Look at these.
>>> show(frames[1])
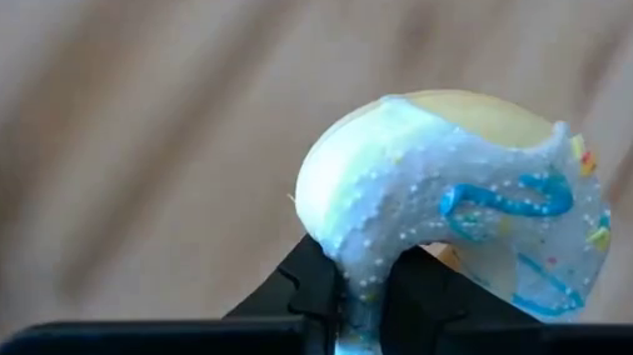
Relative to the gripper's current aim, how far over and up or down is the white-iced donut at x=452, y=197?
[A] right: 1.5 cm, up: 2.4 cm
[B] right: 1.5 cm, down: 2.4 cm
A
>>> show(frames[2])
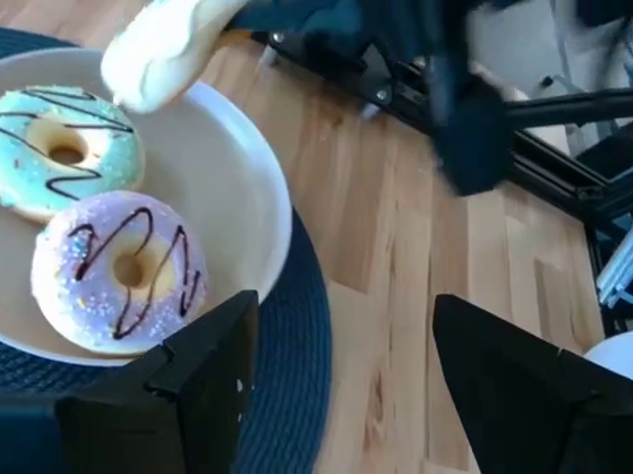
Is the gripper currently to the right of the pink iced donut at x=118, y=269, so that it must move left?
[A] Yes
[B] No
A
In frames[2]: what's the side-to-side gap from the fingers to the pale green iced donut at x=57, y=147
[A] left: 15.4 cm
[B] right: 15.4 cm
A
